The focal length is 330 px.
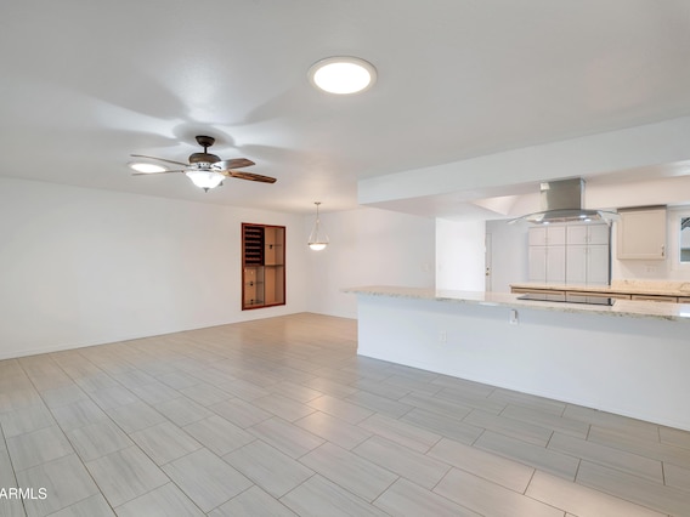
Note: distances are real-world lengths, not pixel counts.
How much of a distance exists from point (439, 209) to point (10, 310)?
5.85 meters

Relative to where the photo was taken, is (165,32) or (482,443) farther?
(482,443)

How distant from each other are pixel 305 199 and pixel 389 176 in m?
2.14

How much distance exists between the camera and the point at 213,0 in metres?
1.29

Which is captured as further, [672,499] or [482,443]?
[482,443]

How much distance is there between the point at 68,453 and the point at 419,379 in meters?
2.96

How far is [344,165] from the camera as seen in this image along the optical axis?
359cm

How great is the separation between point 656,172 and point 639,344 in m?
1.41

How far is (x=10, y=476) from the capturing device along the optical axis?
2.00 meters

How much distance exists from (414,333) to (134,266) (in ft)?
15.0

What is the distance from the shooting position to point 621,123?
2.39 meters

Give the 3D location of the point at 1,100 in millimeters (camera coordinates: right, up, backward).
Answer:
(-2227, 1030, -2155)

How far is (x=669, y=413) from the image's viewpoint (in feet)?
8.14

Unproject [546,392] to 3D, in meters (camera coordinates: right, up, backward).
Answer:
(1.87, -1.25, -3.00)

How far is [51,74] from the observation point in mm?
1848

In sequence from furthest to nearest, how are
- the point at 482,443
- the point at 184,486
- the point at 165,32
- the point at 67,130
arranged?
1. the point at 67,130
2. the point at 482,443
3. the point at 184,486
4. the point at 165,32

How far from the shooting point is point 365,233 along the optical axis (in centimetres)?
690

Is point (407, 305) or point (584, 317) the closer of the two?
point (584, 317)

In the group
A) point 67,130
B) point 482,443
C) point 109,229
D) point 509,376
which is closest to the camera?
point 482,443

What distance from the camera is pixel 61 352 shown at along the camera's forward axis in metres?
4.61

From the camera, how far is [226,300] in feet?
21.6

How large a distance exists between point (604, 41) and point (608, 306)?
2.21m

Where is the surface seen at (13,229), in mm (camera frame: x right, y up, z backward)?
(-4332, 374, -4342)
